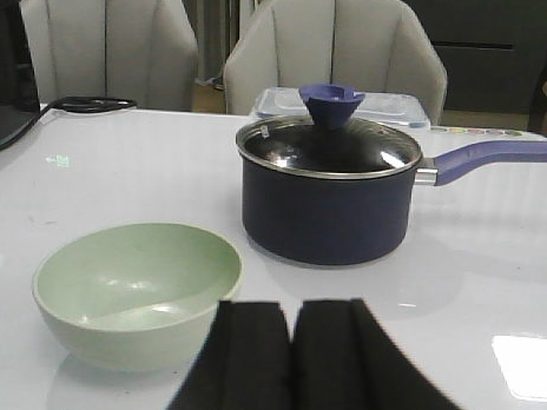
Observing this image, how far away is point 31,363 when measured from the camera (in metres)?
0.389

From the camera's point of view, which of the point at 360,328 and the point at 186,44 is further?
the point at 186,44

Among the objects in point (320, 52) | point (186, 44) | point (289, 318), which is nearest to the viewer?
point (289, 318)

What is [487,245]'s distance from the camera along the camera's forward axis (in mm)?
562

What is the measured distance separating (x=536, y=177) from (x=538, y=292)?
0.919 ft

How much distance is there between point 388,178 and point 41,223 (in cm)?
33.2

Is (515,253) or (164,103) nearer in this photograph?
(515,253)

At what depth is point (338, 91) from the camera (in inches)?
21.26

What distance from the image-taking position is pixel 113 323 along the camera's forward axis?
1.399 feet

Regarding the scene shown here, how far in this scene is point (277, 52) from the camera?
1.304 m

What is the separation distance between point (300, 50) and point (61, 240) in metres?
0.907

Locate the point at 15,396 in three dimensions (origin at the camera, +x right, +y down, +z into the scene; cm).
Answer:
(-15.7, 11.6, 36.2)

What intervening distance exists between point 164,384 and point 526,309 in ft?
0.945

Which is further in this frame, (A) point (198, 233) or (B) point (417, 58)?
(B) point (417, 58)

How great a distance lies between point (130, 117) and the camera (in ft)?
2.890

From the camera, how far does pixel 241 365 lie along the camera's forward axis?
0.095 meters

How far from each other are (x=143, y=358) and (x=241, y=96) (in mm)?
954

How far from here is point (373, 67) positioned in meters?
1.305

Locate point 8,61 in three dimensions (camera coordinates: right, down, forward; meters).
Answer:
(-0.338, -0.183, 0.747)

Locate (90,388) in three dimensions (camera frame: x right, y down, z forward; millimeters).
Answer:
(-115, 115, 372)

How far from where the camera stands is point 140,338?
13.29 inches

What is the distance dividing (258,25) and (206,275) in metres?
0.943

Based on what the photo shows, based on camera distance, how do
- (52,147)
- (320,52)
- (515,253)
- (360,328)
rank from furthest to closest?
1. (320,52)
2. (52,147)
3. (515,253)
4. (360,328)
